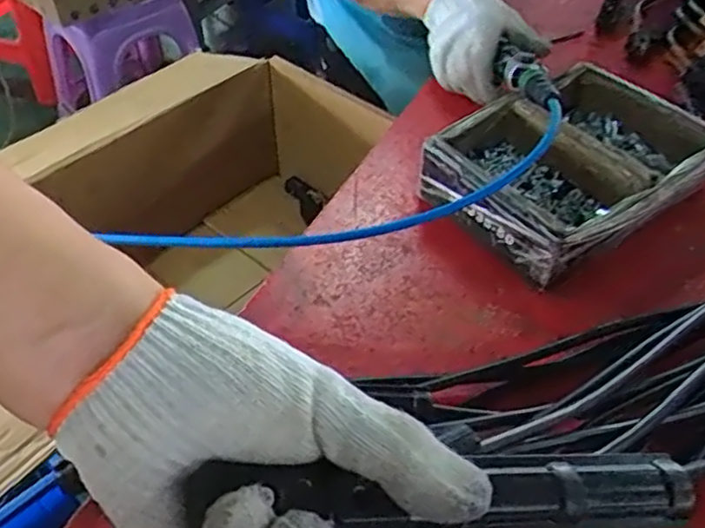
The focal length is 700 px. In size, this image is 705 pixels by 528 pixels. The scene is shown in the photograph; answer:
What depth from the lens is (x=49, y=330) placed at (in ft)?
0.780

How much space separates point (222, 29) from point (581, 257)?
7.316 feet

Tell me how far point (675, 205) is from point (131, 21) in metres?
1.479

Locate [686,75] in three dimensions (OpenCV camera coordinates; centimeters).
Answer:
(40.9, -23.2, 88.2)

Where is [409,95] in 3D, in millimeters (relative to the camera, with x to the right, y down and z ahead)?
(81, -245, 1018)

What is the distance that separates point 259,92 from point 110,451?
93.7 centimetres

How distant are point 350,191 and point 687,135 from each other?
0.343 metres

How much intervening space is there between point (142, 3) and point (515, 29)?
1.220 m

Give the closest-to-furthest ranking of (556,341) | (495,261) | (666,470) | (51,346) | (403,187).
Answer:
(51,346) < (666,470) < (556,341) < (495,261) < (403,187)

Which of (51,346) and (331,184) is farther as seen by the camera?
(331,184)

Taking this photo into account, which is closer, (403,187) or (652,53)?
(403,187)

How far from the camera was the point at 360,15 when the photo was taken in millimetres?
1031

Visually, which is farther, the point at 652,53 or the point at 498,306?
the point at 652,53

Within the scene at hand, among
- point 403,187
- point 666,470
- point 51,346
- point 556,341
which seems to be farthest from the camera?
point 403,187

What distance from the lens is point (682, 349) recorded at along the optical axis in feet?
1.844

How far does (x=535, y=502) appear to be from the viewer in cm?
27.5

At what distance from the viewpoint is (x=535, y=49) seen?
2.466ft

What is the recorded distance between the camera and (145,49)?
2055 mm

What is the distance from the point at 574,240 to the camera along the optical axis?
1.950 ft

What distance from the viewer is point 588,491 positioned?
284 mm

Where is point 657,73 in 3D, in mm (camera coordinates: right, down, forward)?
(369, -232, 870)

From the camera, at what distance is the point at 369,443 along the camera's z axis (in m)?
0.238

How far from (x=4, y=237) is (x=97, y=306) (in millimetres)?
42
